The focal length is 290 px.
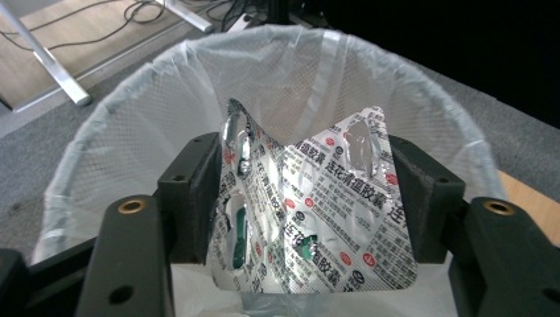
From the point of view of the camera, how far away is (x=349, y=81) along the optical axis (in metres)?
0.221

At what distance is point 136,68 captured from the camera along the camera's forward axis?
1513mm

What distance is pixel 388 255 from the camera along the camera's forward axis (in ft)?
0.281

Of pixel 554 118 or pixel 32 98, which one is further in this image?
pixel 32 98

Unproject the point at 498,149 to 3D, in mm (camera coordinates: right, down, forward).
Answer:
(947, -38, 1232)

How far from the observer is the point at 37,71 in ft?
4.920

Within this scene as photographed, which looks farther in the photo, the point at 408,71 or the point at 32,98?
the point at 32,98

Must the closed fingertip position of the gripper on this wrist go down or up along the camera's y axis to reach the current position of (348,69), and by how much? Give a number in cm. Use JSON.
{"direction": "up", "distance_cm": 6.9}

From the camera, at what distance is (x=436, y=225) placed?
3.13 inches

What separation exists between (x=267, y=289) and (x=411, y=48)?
1.368 metres

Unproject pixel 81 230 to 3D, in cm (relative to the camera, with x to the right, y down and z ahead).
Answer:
(-10.0, 3.6, 14.3)

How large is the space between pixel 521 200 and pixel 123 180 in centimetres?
53.5

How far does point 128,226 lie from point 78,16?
2.263 m

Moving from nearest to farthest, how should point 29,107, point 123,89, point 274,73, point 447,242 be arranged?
point 447,242 → point 123,89 → point 274,73 → point 29,107

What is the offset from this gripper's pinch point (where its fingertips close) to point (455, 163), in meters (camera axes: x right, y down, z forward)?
(0.095, 0.001, 0.059)

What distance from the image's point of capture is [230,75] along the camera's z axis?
0.725ft

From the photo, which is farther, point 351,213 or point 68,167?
point 68,167

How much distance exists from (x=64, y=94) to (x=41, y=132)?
235mm

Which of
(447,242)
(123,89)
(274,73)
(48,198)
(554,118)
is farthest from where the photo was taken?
(554,118)

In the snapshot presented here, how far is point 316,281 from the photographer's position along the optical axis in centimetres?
8.7

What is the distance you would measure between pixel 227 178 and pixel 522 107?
4.720ft

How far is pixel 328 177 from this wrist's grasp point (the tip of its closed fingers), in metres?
0.015

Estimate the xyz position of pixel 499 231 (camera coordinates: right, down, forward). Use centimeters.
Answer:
(4.8, 1.6, 6.3)

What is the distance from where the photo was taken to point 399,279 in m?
0.083

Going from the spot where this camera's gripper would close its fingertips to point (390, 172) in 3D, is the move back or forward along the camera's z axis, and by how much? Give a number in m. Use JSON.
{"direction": "back", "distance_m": 0.019}

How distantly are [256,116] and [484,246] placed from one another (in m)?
0.227

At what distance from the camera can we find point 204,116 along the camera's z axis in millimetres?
230
